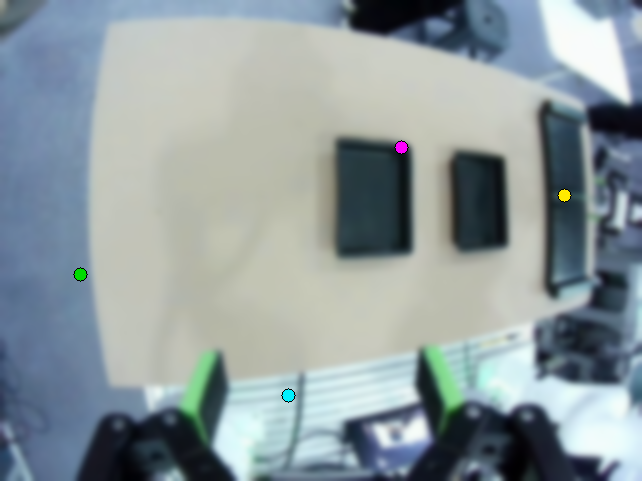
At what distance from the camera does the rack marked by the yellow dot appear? ~74.4 cm
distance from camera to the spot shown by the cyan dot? ~72.6 cm
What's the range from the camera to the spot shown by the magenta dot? ~58.5 cm
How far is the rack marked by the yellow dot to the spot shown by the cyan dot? ~80.1 cm
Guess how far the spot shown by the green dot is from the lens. ~119.3 cm
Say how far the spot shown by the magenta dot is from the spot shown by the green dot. ~126.7 cm
